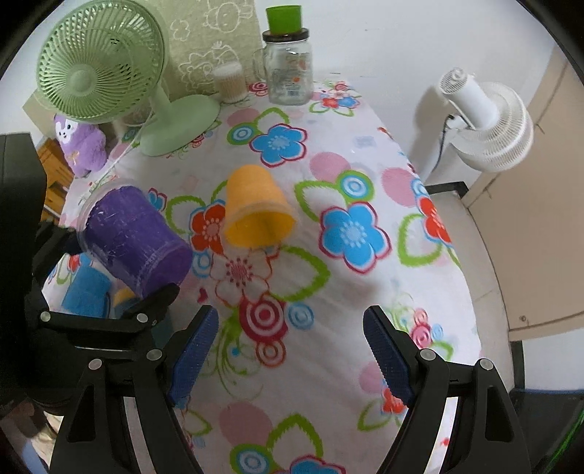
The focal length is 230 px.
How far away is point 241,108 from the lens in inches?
13.64

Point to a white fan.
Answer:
(485, 120)

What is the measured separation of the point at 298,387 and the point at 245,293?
0.109 meters

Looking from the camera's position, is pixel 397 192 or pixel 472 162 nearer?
pixel 397 192

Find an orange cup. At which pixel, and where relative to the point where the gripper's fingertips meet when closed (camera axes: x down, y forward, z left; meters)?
(257,208), offset (-0.071, 0.055, 0.028)

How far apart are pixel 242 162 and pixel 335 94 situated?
0.766 ft

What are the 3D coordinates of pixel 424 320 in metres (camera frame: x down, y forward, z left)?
(0.075, 0.198, -0.141)

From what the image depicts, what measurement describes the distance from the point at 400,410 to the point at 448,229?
44.27 inches

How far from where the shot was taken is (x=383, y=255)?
0.228m

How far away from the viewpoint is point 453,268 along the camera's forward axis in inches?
8.42

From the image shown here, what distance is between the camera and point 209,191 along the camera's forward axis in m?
0.278

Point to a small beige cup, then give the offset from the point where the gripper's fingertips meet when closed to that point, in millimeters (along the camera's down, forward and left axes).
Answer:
(230, 82), offset (-341, 187, 110)

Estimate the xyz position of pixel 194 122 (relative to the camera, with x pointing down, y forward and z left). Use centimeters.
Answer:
(-22.4, 32.6, 16.9)

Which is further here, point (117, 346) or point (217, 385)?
point (217, 385)

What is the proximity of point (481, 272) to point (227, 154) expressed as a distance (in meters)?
1.278

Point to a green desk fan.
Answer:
[106,69]

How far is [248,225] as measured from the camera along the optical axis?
0.220m

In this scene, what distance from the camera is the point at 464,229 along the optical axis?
967 mm

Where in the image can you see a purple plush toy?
(82, 144)

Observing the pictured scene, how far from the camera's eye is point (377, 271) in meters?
0.222

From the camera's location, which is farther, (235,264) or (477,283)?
(477,283)

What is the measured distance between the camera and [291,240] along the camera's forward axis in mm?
243
